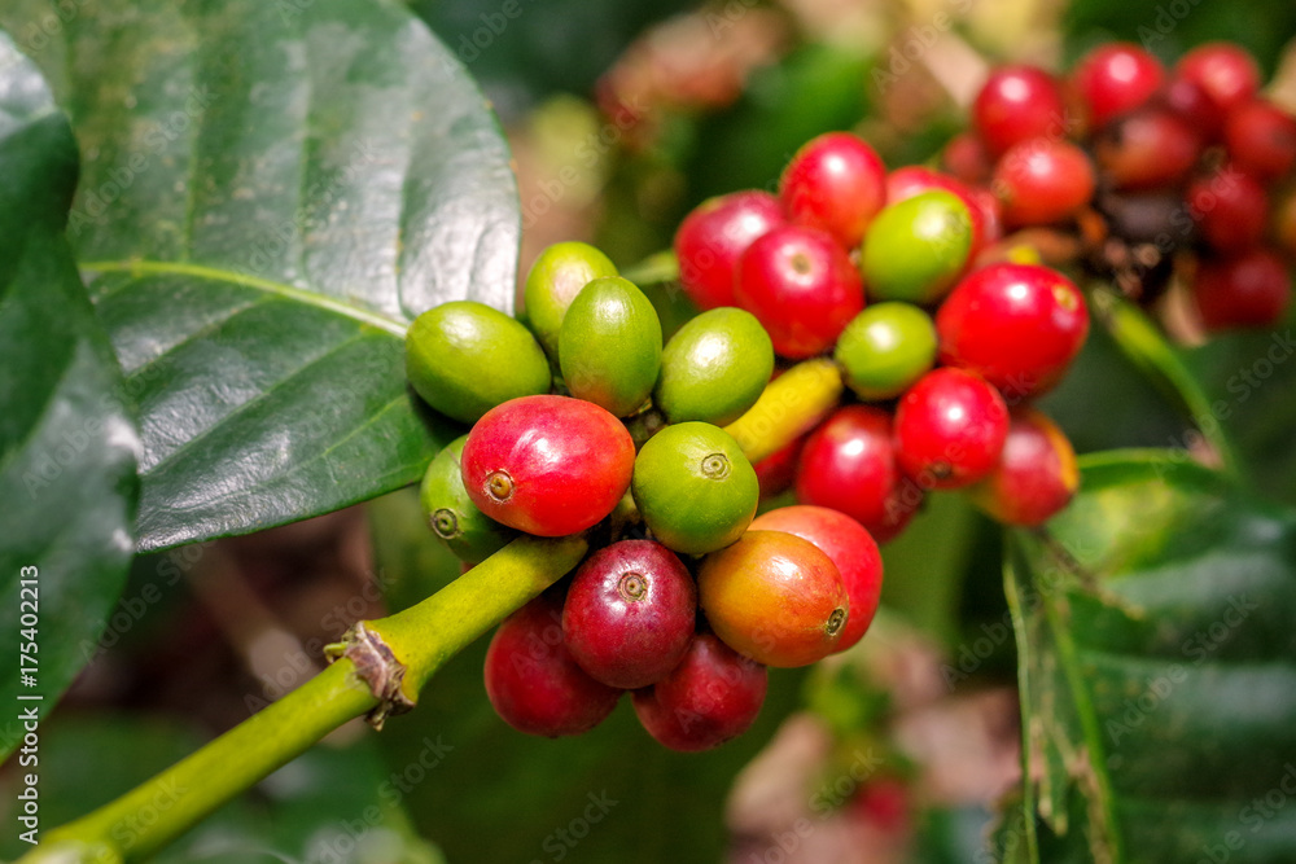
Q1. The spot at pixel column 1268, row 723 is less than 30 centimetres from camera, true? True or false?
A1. true

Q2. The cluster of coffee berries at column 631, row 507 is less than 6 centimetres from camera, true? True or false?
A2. false

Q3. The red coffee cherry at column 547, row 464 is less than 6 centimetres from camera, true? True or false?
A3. false

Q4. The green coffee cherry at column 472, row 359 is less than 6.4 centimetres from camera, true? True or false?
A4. false

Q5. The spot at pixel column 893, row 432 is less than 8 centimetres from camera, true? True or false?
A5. false

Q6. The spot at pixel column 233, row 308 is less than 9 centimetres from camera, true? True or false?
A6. false

